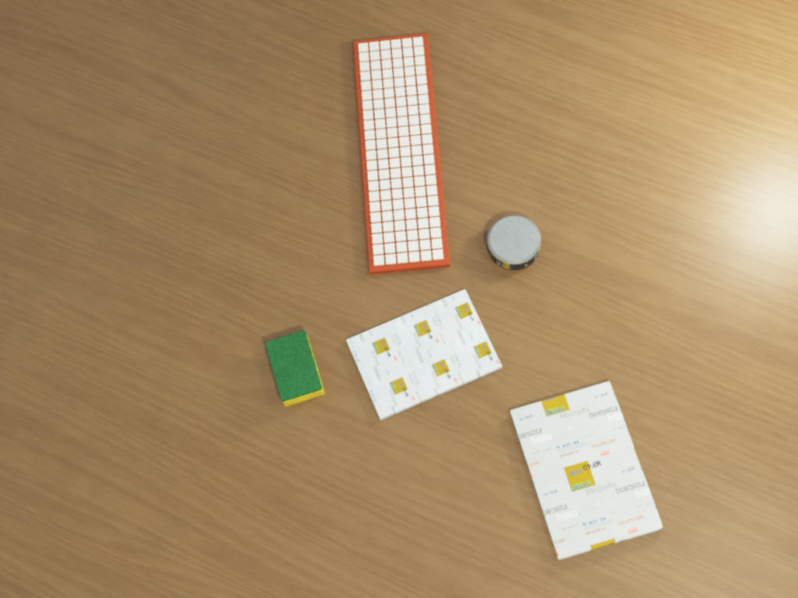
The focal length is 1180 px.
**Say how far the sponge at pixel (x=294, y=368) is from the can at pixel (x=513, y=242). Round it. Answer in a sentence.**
Taking depth into account, the sponge at pixel (x=294, y=368) and the can at pixel (x=513, y=242) are 40 cm apart.

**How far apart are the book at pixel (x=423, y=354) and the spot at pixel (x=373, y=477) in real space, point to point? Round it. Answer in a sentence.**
A string stretched from the book at pixel (x=423, y=354) to the spot at pixel (x=373, y=477) would measure 21 cm.

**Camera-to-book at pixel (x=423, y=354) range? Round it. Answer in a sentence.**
Seen from the camera, the book at pixel (x=423, y=354) lies at a depth of 184 cm.

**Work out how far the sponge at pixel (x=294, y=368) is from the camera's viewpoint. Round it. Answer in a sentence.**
Seen from the camera, the sponge at pixel (x=294, y=368) lies at a depth of 182 cm.

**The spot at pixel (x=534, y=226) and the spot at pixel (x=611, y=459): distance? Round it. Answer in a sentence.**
As the crow flies, the spot at pixel (x=534, y=226) to the spot at pixel (x=611, y=459) is 38 cm.

